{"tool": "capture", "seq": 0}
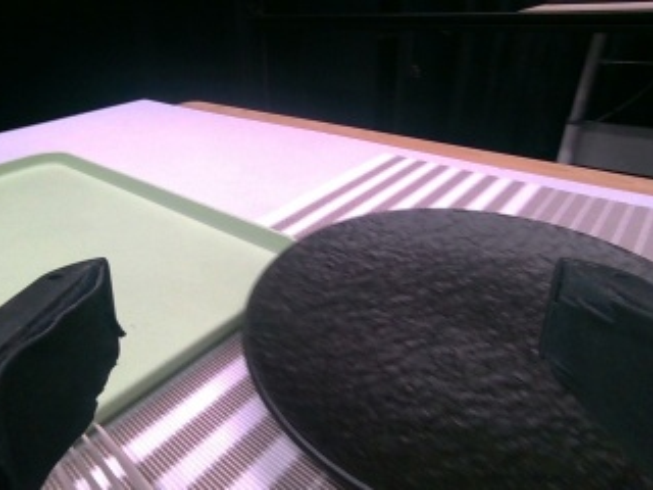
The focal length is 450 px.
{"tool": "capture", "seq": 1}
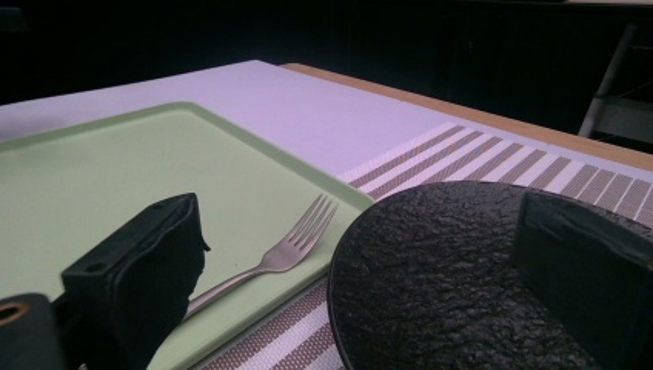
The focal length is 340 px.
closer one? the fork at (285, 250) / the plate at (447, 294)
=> The nearer to the camera, of the fork at (285, 250) and the plate at (447, 294), is the plate.
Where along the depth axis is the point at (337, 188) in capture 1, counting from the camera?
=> From the lens, the point at (337, 188) in capture 1 is about 28.0 centimetres away.
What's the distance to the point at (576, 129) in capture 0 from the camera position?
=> Seen from the camera, the point at (576, 129) in capture 0 lies at a depth of 153.2 centimetres.
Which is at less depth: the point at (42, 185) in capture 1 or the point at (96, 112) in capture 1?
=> Of the point at (42, 185) in capture 1 and the point at (96, 112) in capture 1, the camera is closer to the point at (42, 185) in capture 1.
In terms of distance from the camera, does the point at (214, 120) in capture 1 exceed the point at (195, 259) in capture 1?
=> yes
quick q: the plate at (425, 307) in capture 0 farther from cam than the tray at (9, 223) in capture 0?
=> no
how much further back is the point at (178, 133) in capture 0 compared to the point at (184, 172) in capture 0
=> Relative to the camera, the point at (178, 133) in capture 0 is deeper than the point at (184, 172) in capture 0 by 11.7 centimetres.
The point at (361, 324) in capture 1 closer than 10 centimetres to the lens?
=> no
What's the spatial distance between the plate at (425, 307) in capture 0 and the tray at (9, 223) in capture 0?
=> The actual distance between the plate at (425, 307) in capture 0 and the tray at (9, 223) in capture 0 is close to 32.3 centimetres.
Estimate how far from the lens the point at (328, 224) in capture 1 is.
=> The point at (328, 224) in capture 1 appears at a camera distance of 25.3 centimetres.
